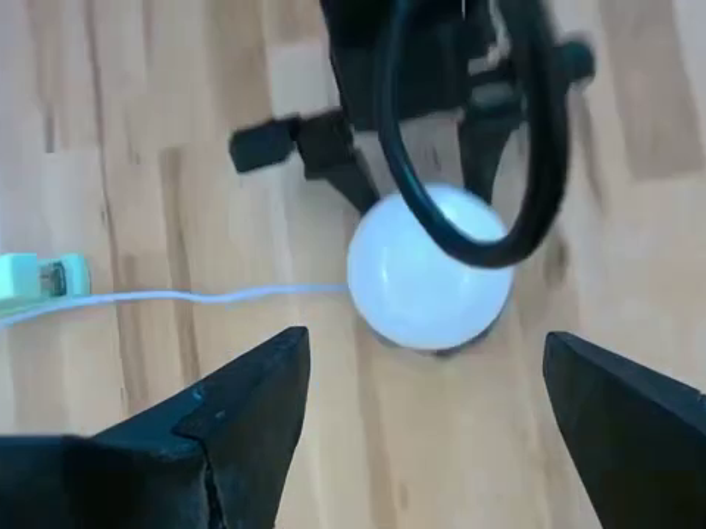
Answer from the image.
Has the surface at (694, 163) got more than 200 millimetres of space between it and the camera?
yes

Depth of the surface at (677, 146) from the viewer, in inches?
11.3 inches

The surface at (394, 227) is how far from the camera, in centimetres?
16.3 centimetres

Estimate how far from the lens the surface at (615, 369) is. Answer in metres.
0.080 metres

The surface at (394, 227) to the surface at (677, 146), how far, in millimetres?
231 millimetres

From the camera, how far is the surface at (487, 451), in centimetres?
29.2 centimetres

